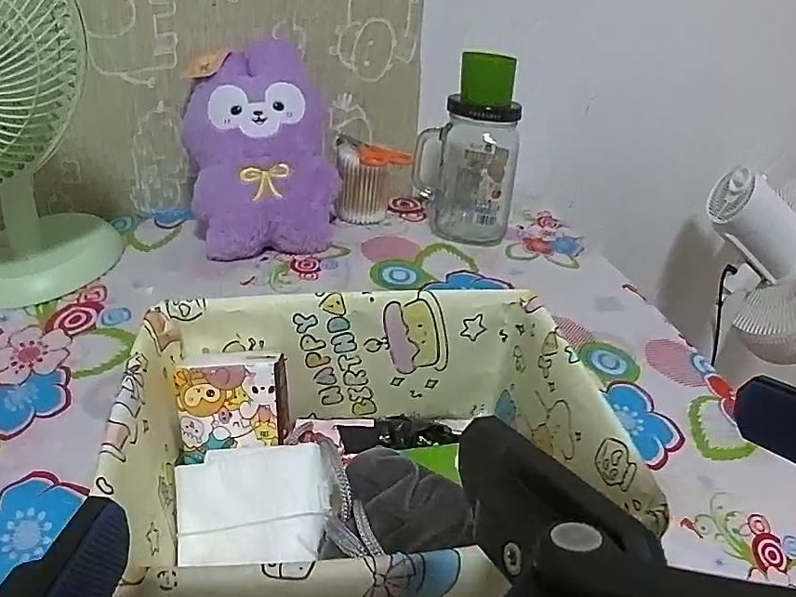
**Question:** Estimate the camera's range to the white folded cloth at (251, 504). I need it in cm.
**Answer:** 23.1 centimeters

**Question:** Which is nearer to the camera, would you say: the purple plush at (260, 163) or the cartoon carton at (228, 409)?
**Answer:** the cartoon carton

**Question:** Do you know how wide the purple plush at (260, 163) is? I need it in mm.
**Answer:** 129 millimeters

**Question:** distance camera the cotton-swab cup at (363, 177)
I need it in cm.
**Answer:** 55.6 centimeters

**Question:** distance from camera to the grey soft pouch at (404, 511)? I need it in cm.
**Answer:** 19.6 centimeters

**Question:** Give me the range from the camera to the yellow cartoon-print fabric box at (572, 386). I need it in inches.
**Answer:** 9.1 inches

